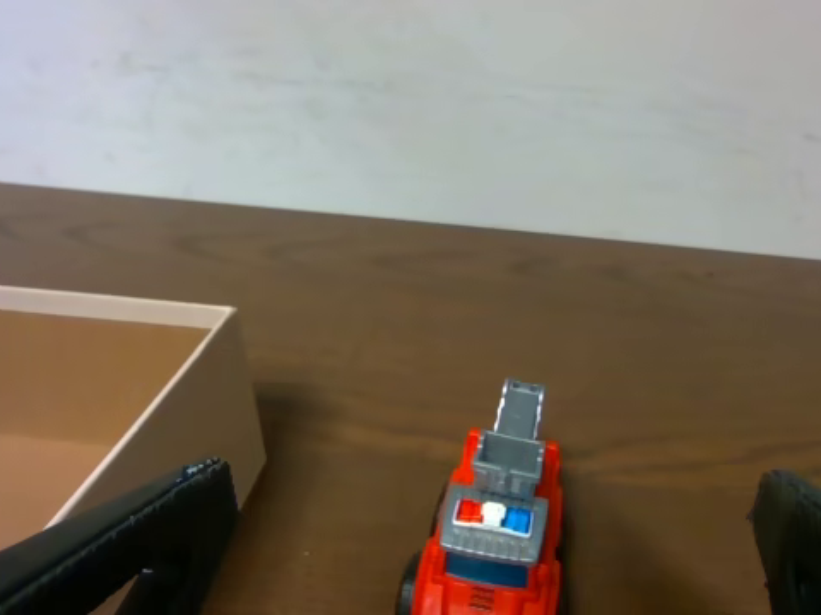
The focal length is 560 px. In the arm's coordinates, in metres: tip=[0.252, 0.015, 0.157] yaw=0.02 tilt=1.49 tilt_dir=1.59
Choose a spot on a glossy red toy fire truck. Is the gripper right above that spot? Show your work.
Glossy red toy fire truck: pixel (484, 569)
Spot straight below the gripper: below the image
Error right in the image ≈ 0.000 m
Error up in the image ≈ 0.068 m
Image right, in the arm's axes = (cos(yaw), sin(yaw)) = (cos(0.02), sin(0.02)) = (1.000, 0.020)
Image up, in the arm's axes = (-sin(yaw), cos(yaw)) = (-0.020, 1.000)
Move = error right × image right + error up × image up = 0.000 × (1.000, 0.020) + 0.068 × (-0.020, 1.000) = (-0.001, 0.068) m
New position = tip + move = (0.252, 0.015) + (-0.001, 0.068) = (0.251, 0.083) m
Length of the move = √((-0.001)² + 0.068²) = 0.068 m
Lined up (within 0.02 m)? 0.068 ≥ 0.02, so no
